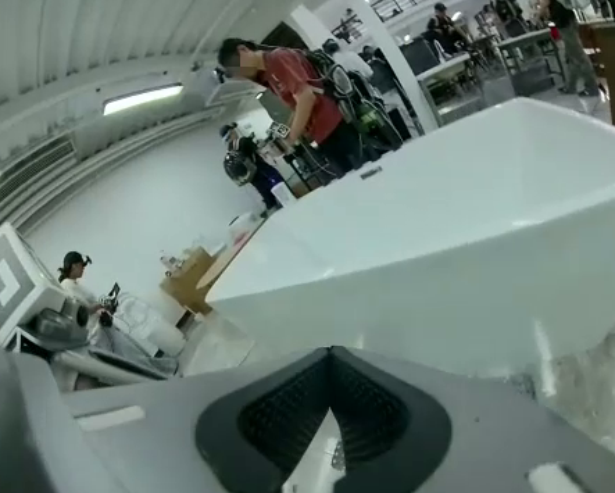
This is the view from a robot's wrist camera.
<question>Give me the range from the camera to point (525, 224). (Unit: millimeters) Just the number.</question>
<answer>202</answer>
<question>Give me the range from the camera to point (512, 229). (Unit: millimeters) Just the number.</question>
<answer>214</answer>
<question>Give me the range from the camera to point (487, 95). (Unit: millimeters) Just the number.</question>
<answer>1872</answer>
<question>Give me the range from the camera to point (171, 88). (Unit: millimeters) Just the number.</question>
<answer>2259</answer>
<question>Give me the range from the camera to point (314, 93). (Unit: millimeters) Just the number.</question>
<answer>907</answer>
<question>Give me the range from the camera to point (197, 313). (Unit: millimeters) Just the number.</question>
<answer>2398</answer>
